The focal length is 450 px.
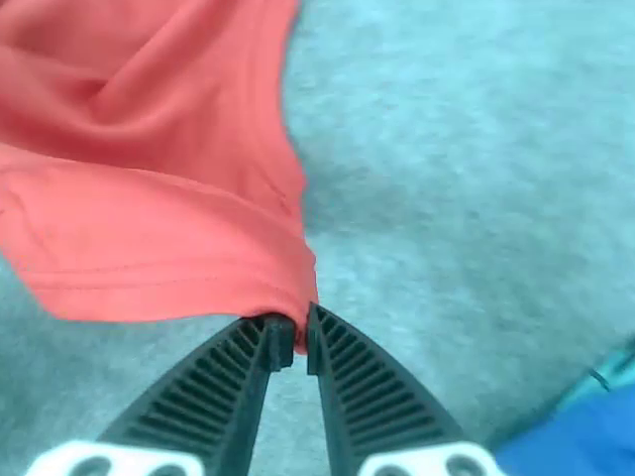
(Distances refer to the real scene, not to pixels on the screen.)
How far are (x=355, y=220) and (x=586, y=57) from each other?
184 millimetres

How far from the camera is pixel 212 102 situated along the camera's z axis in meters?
0.255

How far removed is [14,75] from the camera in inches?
8.94

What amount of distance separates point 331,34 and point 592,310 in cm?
24.8

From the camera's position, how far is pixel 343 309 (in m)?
0.287

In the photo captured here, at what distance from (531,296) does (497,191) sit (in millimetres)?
74

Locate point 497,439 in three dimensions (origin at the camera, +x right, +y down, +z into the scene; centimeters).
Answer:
(11.9, 13.4, 30.1)

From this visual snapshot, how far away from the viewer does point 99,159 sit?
0.245 meters

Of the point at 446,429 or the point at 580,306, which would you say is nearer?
the point at 446,429

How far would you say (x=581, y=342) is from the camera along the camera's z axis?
0.304m

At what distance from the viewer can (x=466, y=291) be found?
29.5 cm

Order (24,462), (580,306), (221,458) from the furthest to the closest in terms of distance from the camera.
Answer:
1. (580,306)
2. (24,462)
3. (221,458)

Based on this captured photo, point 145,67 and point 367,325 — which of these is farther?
point 367,325

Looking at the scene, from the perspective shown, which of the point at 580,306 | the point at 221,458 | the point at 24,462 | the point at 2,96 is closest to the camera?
the point at 221,458

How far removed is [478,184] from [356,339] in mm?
209

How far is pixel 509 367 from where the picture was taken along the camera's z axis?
0.983ft

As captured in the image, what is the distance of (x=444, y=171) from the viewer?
0.950 ft

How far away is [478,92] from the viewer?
28.8 centimetres

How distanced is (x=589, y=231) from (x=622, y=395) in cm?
10.4

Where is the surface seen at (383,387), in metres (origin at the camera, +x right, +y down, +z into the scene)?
(0.014, 0.032, 0.096)

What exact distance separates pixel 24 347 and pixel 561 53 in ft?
1.236

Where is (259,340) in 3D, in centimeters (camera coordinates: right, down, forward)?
(-1.4, 2.6, 11.5)
